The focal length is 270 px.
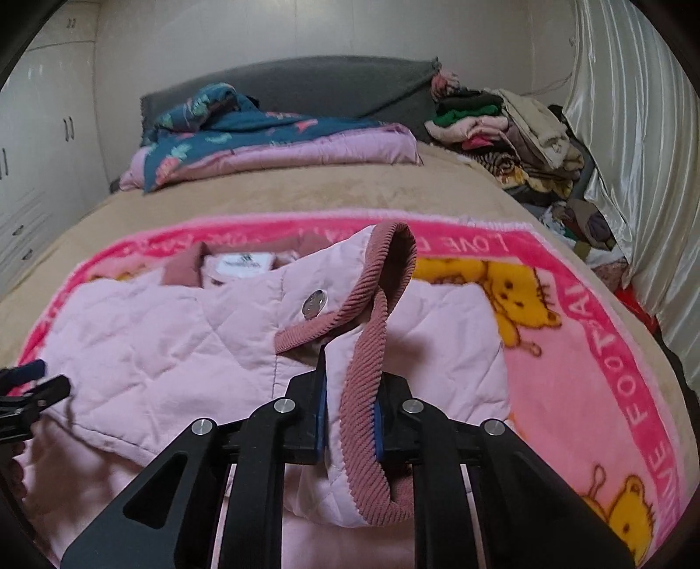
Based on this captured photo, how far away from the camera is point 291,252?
349 millimetres

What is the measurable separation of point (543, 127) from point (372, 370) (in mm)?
1633

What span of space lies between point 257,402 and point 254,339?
0.039 meters

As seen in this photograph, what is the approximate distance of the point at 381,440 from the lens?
0.066m

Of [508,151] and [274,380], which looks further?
[508,151]

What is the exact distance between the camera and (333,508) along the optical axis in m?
0.067

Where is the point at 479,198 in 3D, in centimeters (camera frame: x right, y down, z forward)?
(36.3, -24.6, 65.7)

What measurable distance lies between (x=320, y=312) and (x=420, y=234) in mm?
364

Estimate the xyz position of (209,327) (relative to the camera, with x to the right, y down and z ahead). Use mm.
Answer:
(-104, 30, 177)

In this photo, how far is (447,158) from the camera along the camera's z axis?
109.4cm

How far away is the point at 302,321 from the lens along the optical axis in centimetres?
13.5

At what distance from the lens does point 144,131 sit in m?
1.322

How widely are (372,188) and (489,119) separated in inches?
38.88

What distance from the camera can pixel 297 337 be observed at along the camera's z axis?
5.20 inches

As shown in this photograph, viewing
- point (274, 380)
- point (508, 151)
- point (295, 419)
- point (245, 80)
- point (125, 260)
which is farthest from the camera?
point (245, 80)

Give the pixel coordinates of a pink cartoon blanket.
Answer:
[582,349]

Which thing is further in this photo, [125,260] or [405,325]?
[125,260]

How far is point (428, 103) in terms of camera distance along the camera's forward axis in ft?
4.634
